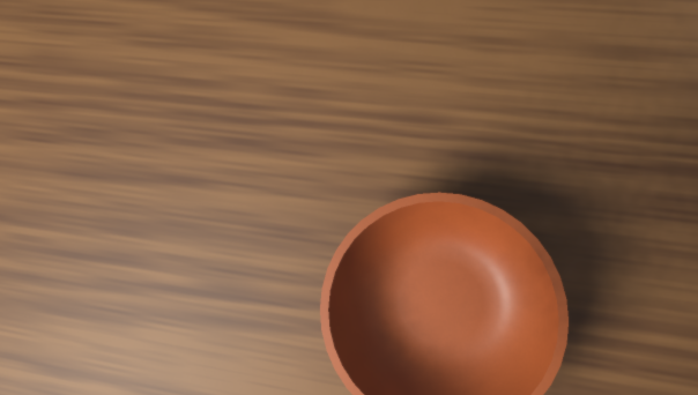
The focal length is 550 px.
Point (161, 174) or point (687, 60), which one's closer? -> Point (687, 60).
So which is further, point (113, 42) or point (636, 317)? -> Point (113, 42).
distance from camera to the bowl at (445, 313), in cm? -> 20.6 cm.
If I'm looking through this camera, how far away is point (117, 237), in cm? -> 23.6 cm.
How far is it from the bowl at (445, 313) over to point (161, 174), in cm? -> 12.9 cm.
